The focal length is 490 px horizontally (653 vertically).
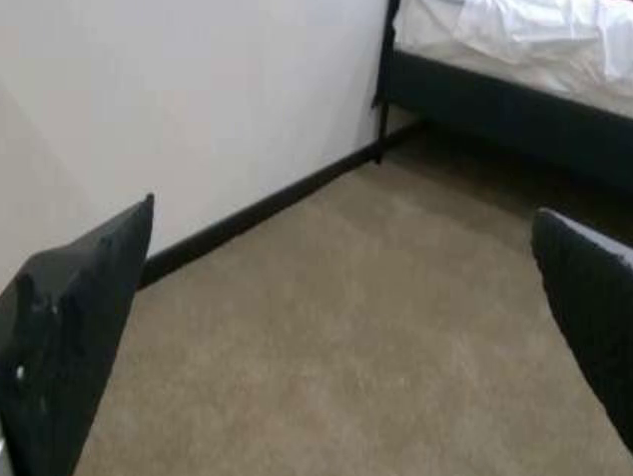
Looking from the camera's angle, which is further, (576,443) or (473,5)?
(473,5)

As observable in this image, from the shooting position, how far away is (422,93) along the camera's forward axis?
1.59 m

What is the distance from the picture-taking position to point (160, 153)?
1007 millimetres

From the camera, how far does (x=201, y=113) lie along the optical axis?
1.07 metres

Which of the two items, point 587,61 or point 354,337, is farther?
point 587,61

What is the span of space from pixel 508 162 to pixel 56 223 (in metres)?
1.62

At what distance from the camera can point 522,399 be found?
974 mm

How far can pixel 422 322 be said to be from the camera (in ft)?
3.65

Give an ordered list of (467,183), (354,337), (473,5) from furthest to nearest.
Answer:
(467,183) → (473,5) → (354,337)

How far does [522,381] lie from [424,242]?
42.9 centimetres

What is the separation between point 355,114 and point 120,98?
2.830ft

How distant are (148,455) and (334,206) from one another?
82.7 cm

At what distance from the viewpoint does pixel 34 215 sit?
0.82 meters

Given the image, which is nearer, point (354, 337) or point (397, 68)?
point (354, 337)

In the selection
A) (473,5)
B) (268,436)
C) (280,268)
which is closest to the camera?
(268,436)

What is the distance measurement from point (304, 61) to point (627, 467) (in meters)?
0.98

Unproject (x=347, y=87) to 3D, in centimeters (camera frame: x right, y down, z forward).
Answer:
(9.6, -34.9, 151.6)

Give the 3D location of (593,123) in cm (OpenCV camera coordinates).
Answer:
(75.7, -23.5, 134.5)

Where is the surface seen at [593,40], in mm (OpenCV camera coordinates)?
(743, -397, 1315)

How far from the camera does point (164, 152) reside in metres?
1.01

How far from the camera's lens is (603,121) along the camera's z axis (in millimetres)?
1330

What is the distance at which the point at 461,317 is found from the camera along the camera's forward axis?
3.745 feet

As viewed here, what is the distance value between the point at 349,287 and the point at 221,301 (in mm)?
306
